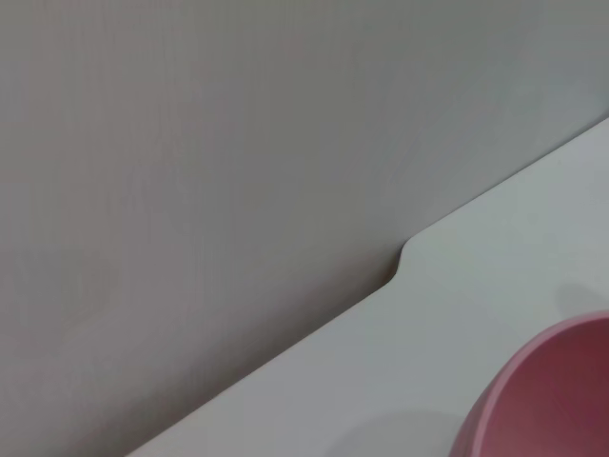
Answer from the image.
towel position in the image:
towel not found
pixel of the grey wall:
(209, 143)
